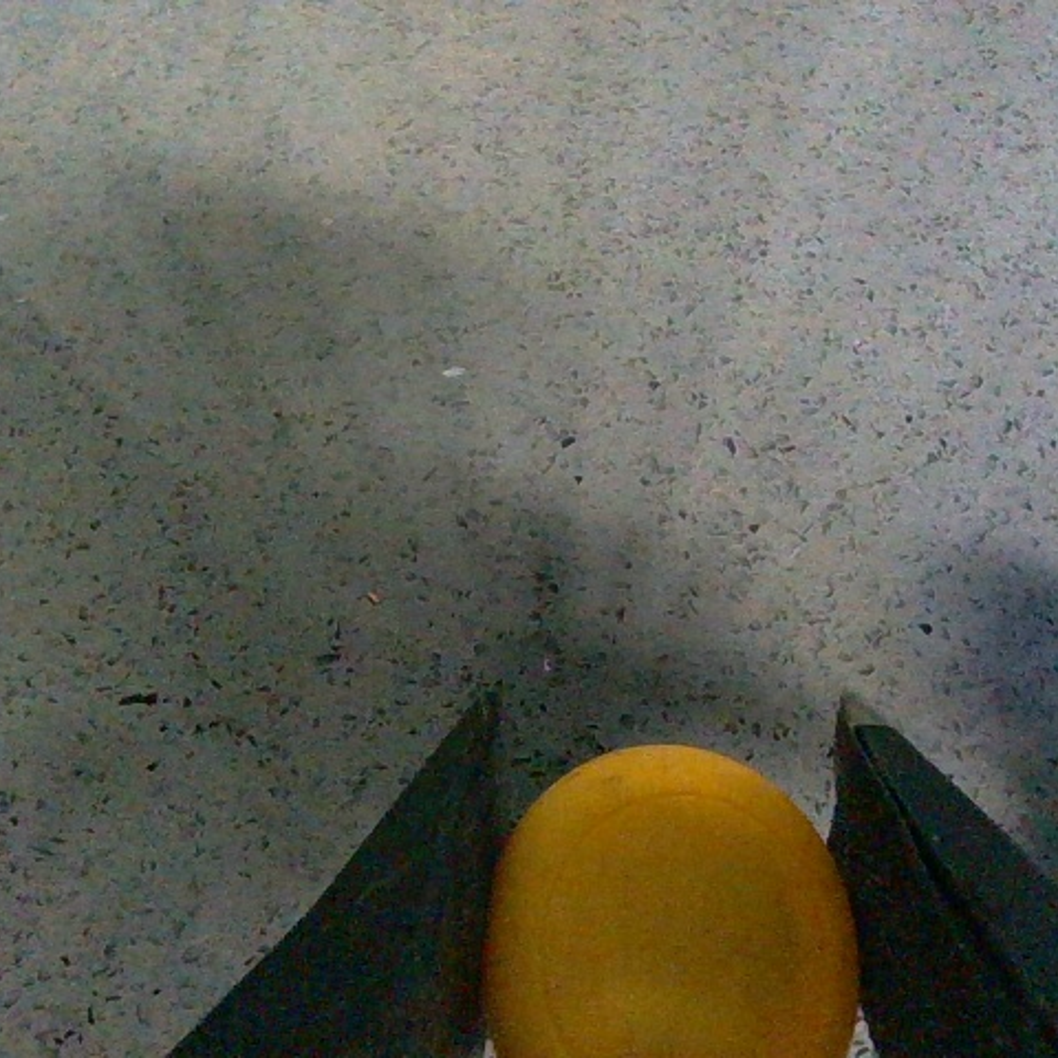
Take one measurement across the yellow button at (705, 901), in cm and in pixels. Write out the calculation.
True size ≈ 3.3 cm
Edges: (492, 901), (845, 901)
Apparent size = 845 − 492 = 353 px
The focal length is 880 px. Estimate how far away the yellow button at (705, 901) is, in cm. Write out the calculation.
Depth = focal length × true size ÷ apparent size = 880 × 3.3 ÷ 353 = 8.2 cm
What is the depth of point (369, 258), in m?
0.215
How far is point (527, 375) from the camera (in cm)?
19.8
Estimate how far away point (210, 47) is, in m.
0.251
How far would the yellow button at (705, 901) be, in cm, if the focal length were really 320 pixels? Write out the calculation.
Depth = focal length × true size ÷ apparent size = 320 × 3.3 ÷ 353 = 3.0 cm
